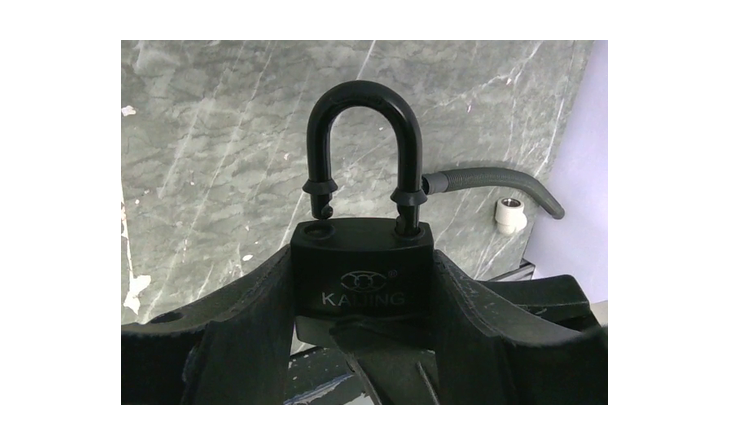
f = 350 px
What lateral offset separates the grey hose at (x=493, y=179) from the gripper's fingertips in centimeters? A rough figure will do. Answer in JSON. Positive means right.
{"right_cm": 15}
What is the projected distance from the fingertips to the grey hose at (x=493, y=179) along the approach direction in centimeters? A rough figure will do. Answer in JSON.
{"estimate_cm": 25}
